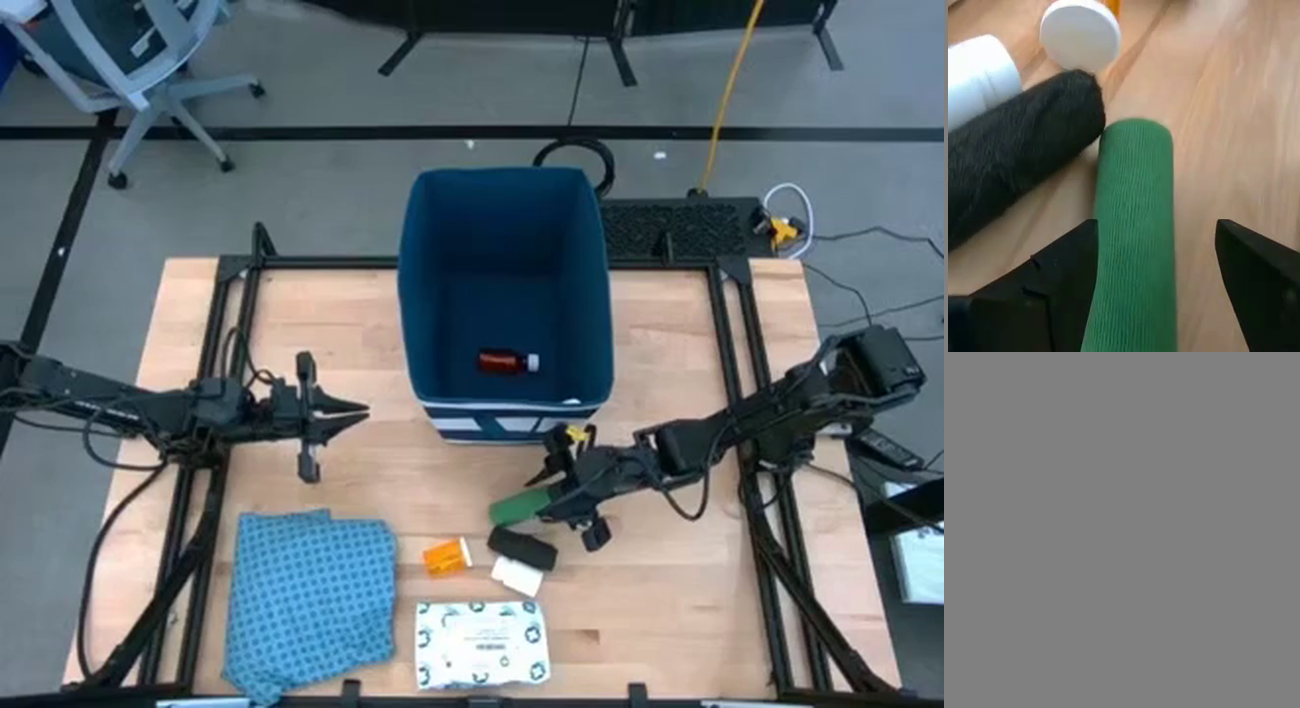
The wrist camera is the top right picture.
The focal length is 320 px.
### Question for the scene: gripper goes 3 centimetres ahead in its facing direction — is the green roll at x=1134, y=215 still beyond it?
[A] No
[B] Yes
[A] No

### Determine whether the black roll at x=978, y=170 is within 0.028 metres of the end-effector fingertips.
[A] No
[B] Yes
[A] No

